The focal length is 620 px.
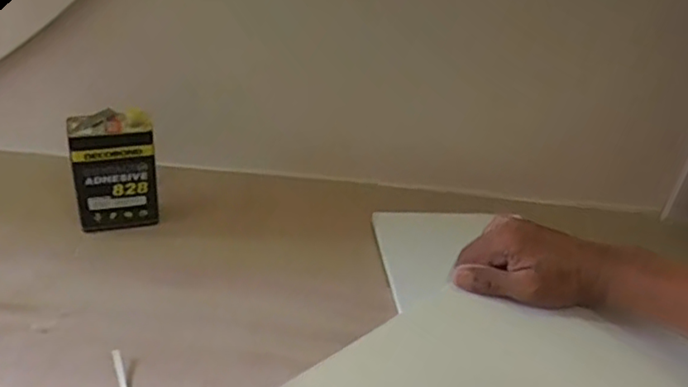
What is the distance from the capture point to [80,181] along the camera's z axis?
1.331 meters

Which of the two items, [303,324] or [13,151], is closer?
[303,324]

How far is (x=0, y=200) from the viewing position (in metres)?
1.604

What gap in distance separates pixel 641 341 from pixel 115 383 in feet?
2.713

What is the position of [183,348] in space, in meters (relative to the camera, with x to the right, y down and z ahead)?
(-0.299, 0.288, 1.145)

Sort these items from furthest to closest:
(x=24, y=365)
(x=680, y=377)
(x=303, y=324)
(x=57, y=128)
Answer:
(x=57, y=128)
(x=303, y=324)
(x=24, y=365)
(x=680, y=377)

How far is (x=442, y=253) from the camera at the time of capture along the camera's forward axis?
49.50 inches

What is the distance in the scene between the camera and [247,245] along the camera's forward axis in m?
1.398

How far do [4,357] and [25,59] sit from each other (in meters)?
0.745

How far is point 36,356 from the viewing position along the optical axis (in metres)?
1.055

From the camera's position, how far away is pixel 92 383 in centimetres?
102.6

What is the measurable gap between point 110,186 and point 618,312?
1.126 m

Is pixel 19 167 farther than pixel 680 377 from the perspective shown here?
Yes

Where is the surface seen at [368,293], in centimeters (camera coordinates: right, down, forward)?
(5.1, 21.2, 130.0)

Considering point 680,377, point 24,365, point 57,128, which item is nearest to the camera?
point 680,377

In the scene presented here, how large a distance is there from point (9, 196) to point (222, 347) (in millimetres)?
799

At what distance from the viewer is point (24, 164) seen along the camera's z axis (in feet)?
5.157

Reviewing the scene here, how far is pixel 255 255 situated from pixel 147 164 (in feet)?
1.023

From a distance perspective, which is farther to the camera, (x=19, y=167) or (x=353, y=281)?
(x=19, y=167)

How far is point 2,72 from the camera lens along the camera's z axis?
1.491 metres

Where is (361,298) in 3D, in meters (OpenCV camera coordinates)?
(0.037, 0.220, 1.298)

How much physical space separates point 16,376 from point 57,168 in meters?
0.671

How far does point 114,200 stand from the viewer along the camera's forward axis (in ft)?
4.480
